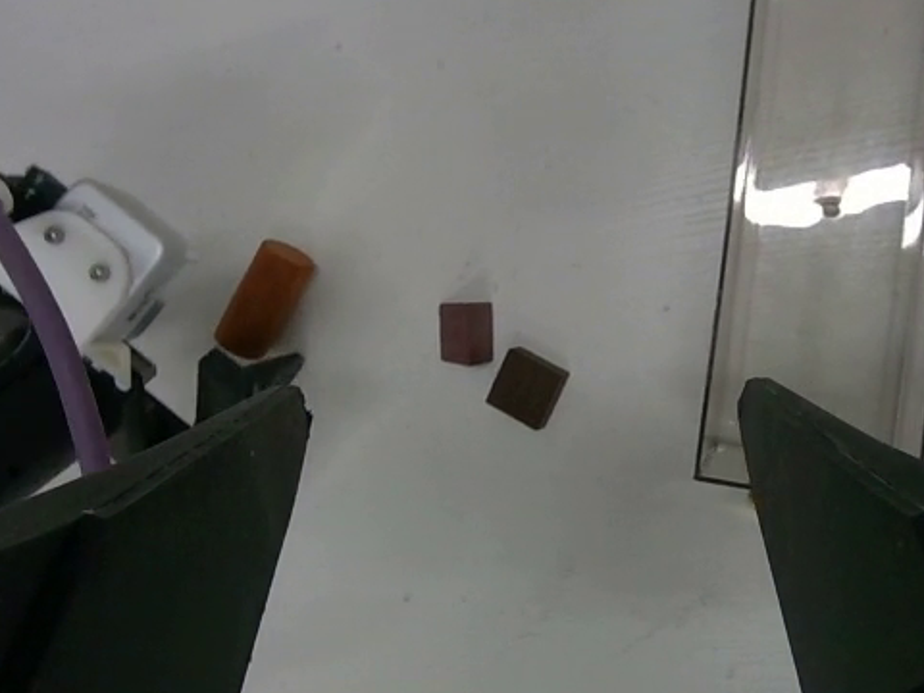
**Which side of the frame should the arm head for if it wants to avoid the orange-brown cylinder at [264, 303]: left or right?**
Right

**If a push sent the dark brown cube at [530, 382] sliding away from the orange-brown cylinder at [264, 303], which direction would it head from the camera's viewpoint, left or right?**
Right

